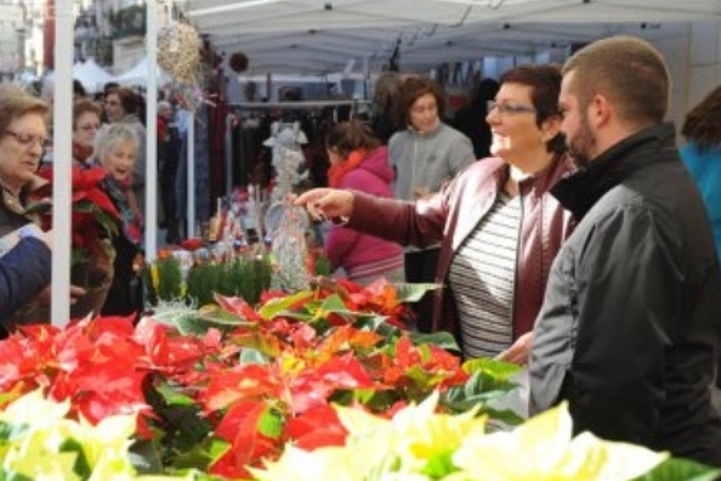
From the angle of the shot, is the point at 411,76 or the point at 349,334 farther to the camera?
the point at 411,76

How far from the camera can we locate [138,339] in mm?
2276

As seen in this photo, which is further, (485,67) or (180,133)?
(485,67)

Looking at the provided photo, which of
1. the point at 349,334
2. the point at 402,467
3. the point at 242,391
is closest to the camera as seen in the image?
the point at 402,467

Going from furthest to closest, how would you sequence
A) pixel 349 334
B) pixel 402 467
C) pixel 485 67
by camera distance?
pixel 485 67
pixel 349 334
pixel 402 467

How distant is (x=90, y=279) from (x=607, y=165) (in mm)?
2260

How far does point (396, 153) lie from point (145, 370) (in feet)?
20.5

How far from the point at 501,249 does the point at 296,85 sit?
56.5 ft

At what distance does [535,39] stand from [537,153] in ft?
34.6

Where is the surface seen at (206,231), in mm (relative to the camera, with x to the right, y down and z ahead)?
(-859, -51, 7917)

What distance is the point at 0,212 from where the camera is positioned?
4356 millimetres

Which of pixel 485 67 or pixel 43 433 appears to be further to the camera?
pixel 485 67

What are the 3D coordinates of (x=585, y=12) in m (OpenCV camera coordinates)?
(1.57, -1.59, 10.01)

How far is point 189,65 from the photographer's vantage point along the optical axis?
8759 millimetres

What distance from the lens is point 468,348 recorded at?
401 centimetres

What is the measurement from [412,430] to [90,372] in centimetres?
78

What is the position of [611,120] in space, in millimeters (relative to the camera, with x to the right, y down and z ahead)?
(512, -245, 2940)

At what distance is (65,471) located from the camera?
143 cm

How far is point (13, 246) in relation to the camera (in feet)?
11.8

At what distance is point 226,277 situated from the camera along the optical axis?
202 inches

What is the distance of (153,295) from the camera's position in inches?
217

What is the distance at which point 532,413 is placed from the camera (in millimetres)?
2808

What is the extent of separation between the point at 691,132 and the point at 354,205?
3.20 meters
